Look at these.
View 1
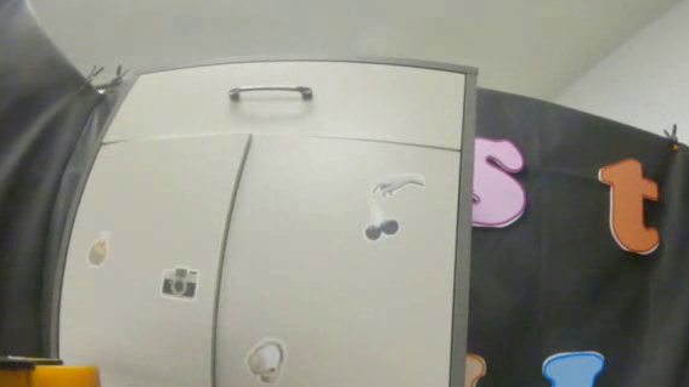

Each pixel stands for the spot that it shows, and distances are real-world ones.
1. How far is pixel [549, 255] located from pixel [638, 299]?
Looks like 10.1 in.
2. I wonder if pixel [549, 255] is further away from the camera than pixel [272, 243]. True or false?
True.
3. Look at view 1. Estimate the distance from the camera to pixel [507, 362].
Pixel [507, 362] sits about 25.3 in away.
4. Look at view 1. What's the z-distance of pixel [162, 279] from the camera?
I'd say 16.6 in.
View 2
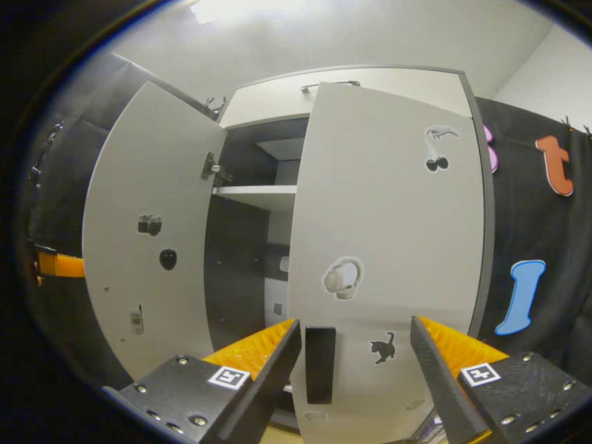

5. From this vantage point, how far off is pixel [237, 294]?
The camera is 21.3 in from pixel [237, 294].
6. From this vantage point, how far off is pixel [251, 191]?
Its depth is about 16.4 in.
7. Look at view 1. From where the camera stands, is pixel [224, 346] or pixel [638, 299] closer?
Pixel [224, 346] sits closer.
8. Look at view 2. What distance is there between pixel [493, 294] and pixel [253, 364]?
Somewhere around 28.1 in.
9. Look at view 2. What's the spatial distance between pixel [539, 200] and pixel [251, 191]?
That's roughly 32.4 in.
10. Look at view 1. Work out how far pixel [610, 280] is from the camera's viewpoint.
It's roughly 26.5 in from the lens.
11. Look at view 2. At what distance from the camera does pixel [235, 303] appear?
Around 20.9 in.
